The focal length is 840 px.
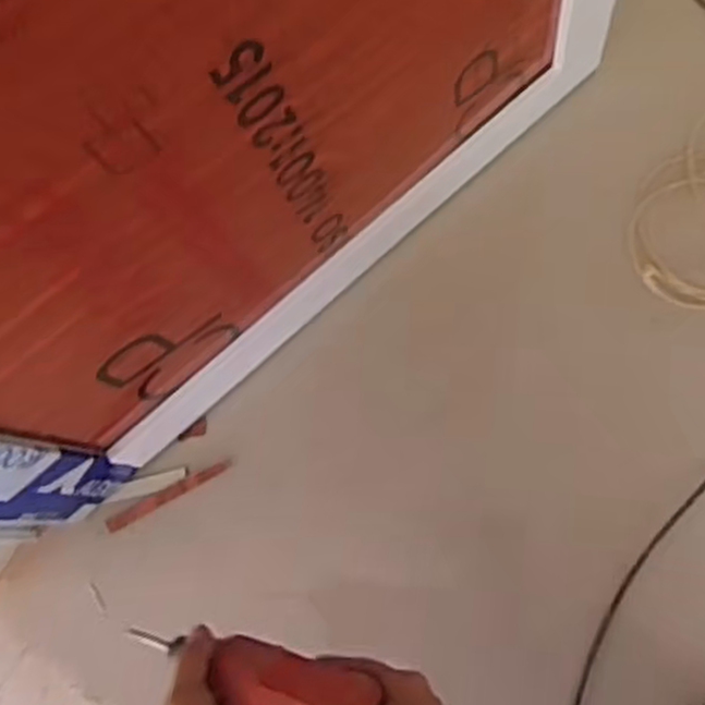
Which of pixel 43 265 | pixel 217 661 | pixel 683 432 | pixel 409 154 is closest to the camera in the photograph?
pixel 43 265

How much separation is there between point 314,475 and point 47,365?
36.3cm

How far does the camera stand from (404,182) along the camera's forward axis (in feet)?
2.87

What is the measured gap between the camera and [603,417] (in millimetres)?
922

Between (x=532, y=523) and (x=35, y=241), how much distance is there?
588 millimetres

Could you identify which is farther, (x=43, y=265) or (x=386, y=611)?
(x=386, y=611)

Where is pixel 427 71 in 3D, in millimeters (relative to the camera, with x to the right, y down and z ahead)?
(65, -245, 704)

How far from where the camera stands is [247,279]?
0.81m

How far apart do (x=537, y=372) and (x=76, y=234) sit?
0.54 m

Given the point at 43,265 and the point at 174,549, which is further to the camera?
the point at 174,549

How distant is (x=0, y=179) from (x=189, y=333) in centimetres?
34.7

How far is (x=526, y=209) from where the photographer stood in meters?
0.95

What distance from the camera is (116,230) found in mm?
594

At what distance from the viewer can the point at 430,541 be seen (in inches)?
36.70

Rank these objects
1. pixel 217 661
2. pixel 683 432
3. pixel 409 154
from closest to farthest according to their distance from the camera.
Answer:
1. pixel 217 661
2. pixel 409 154
3. pixel 683 432

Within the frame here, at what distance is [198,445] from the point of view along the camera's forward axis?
38.74 inches

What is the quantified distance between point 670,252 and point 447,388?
30.2 cm

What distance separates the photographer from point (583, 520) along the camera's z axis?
910mm

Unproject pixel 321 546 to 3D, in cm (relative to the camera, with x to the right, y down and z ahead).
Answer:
(-2.5, 19.8, 95.6)

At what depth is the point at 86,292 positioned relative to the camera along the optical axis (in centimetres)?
63.4

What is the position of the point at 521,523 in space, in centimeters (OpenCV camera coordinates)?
(18.4, 17.7, 92.0)

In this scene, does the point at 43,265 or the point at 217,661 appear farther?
the point at 217,661

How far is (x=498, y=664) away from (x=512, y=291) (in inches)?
15.03
